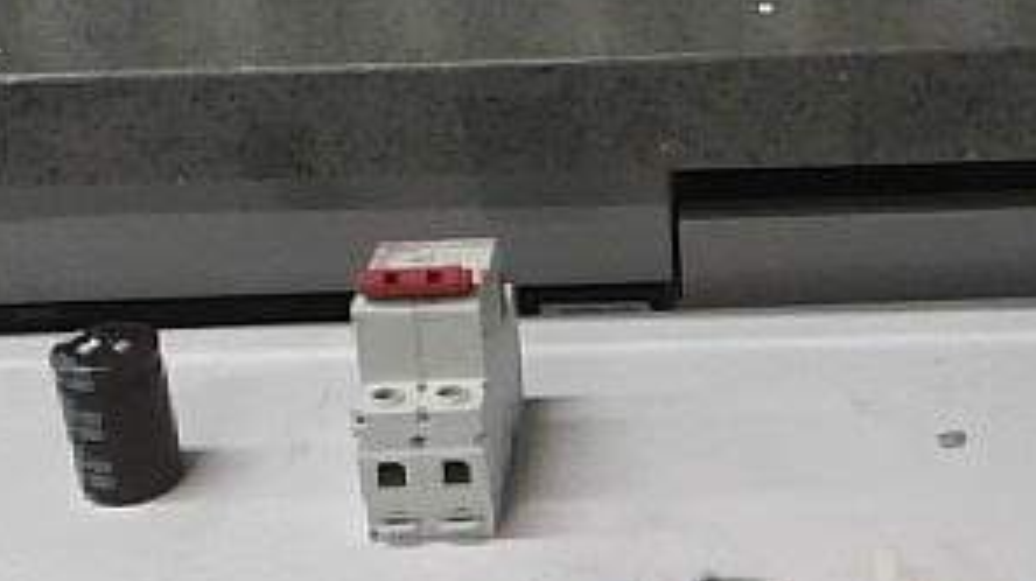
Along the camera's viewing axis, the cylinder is 0.485 meters out.
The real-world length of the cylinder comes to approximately 0.052 meters.
